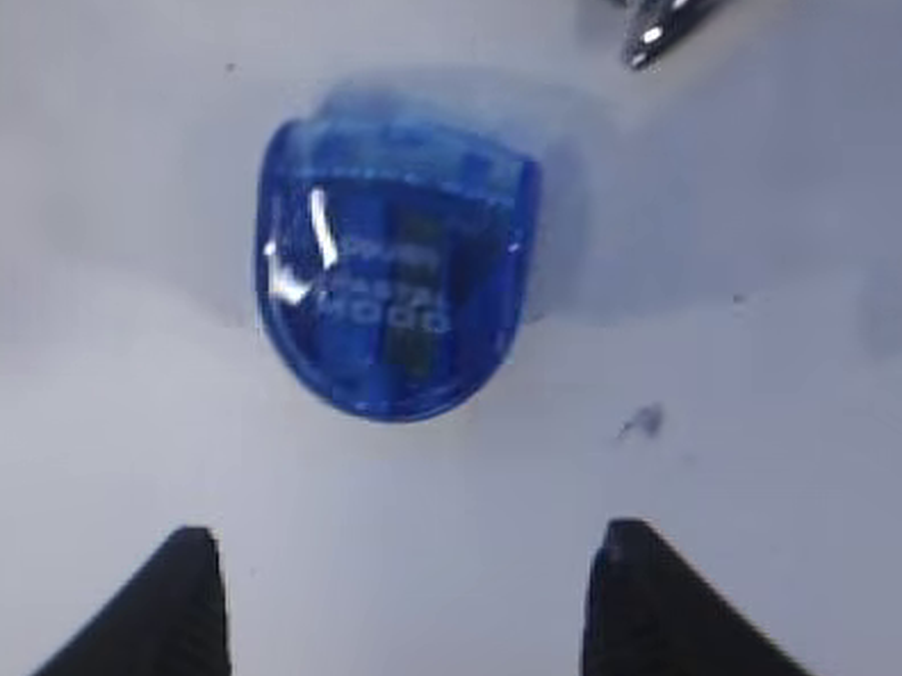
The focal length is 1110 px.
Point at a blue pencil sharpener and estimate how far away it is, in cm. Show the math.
Location: (397, 226)
Endpoints: (371, 417), (408, 121)
Size in pixels = √((408 − 371)² + (417 − 121)²) = 298 px
True size ≈ 4.0 cm
Distance from the camera = focal length × true size / size in pixels = 1110 × 4.0 / 298 = 14.9 cm
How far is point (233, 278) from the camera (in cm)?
17.0
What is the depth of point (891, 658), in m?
0.175
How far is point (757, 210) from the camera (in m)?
0.151
